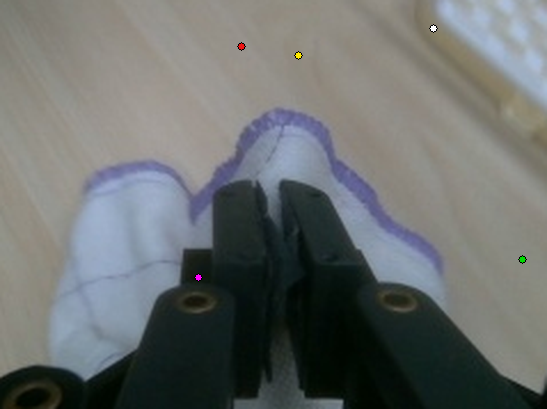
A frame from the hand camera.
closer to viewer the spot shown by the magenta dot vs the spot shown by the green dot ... The spot shown by the magenta dot.
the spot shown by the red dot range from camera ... 23 cm.
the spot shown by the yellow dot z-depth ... 23 cm.
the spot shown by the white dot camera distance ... 24 cm.
